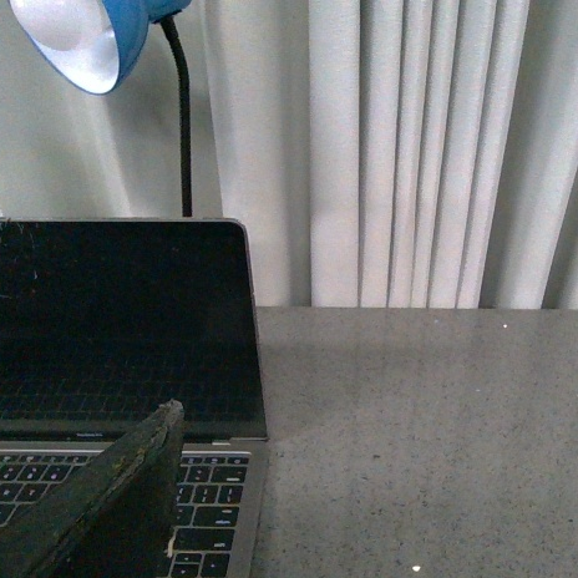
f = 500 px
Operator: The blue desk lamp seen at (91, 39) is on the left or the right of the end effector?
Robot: left
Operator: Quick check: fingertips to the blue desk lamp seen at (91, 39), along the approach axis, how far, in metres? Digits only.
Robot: 0.326
